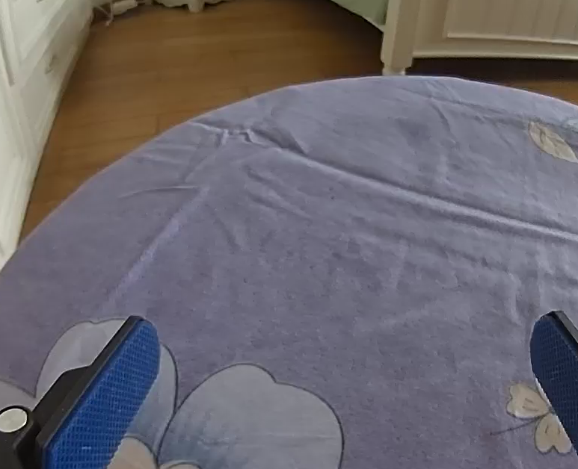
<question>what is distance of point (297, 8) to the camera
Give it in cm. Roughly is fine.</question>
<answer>Point (297, 8) sits about 225 centimeters away.</answer>
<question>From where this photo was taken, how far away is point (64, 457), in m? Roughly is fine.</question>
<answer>About 0.07 meters from the camera.</answer>
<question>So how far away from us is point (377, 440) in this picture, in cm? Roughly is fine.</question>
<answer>Looks like 15 centimeters.</answer>
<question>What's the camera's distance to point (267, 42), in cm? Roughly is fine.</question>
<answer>I'd estimate 188 centimeters.</answer>
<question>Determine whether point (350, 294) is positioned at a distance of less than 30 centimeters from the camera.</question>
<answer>yep</answer>
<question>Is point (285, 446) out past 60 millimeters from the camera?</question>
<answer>yep</answer>
